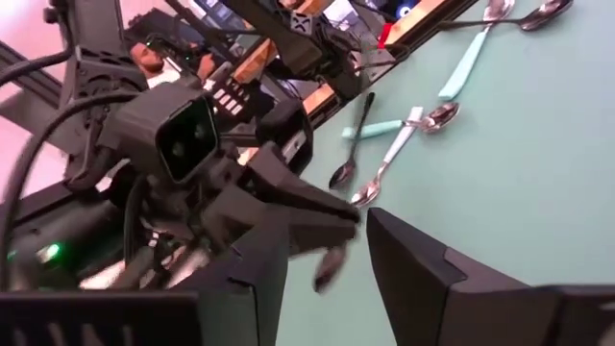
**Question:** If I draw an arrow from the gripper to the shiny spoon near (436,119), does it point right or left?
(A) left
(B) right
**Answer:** (B)

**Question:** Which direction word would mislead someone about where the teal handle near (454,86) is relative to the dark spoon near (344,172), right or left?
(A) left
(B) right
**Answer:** (A)

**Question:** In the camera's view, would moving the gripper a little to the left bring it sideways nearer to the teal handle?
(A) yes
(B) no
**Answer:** (B)

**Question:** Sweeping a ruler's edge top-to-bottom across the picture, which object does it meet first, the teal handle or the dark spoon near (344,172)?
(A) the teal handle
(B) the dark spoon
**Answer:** (A)

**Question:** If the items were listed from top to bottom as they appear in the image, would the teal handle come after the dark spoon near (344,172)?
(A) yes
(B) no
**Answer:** (B)

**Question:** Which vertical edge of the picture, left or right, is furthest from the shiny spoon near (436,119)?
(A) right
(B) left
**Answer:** (B)

